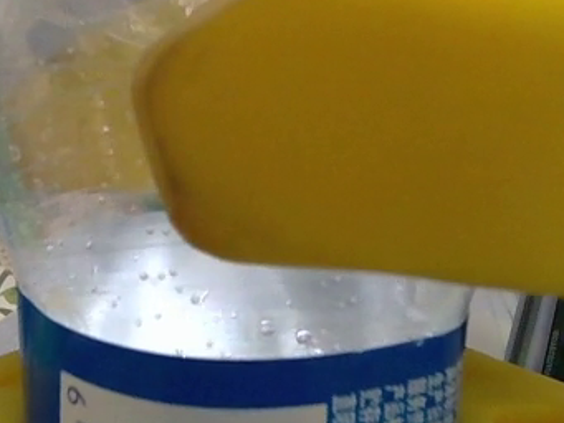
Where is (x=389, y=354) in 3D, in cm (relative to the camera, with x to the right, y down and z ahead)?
(0.9, 1.2, 5.7)

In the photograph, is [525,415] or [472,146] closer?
[472,146]

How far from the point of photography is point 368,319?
0.06 m

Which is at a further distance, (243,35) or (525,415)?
(525,415)

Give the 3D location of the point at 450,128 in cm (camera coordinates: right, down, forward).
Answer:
(1.0, -0.5, 3.9)

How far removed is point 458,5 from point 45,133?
36 mm

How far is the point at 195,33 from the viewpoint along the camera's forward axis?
0.04 metres

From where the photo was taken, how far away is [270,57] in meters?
0.04

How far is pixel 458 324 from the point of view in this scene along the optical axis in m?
0.06

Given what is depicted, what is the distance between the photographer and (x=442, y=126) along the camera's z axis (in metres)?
0.04

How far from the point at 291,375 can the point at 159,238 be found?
16mm

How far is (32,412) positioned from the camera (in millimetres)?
63

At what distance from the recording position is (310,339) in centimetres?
5.5

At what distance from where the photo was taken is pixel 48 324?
2.27 inches

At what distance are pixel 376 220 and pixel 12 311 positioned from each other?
0.670ft
